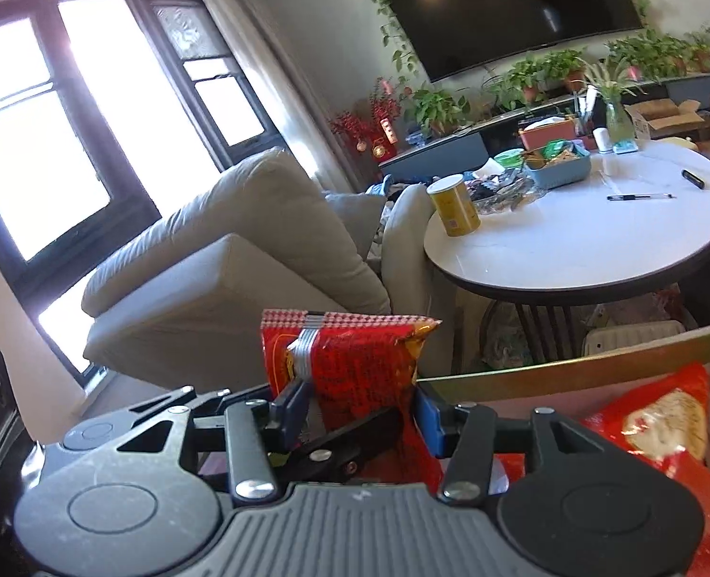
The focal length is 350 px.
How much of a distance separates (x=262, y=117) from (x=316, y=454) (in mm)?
2284

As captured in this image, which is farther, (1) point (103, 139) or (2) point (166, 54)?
(2) point (166, 54)

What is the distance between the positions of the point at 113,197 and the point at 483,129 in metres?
1.892

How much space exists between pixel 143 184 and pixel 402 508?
4.846 feet

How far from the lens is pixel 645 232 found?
16.55 inches

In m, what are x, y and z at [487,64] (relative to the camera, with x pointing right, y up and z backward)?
(0.811, 1.400, -1.770)

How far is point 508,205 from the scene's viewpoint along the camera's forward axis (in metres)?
0.740

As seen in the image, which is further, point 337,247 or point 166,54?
point 166,54

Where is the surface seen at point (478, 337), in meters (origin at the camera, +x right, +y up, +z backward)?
(0.386, -0.153, -1.056)

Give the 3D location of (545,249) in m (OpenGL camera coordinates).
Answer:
(0.323, 0.070, -0.538)

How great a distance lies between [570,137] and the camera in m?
0.796

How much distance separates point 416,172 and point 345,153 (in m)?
0.469

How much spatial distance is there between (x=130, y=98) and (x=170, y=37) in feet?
1.794

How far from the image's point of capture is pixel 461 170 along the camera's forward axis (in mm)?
1976

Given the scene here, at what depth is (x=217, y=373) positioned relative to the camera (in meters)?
0.567

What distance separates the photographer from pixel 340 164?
2124mm

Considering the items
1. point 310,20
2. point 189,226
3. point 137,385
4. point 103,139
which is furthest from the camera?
point 310,20

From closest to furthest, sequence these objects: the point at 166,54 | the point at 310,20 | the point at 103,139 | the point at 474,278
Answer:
the point at 474,278
the point at 103,139
the point at 166,54
the point at 310,20

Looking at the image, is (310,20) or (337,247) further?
(310,20)

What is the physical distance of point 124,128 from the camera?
3.932 ft

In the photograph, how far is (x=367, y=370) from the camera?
0.129 metres

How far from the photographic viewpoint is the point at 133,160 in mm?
1222

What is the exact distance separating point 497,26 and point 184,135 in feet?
6.192
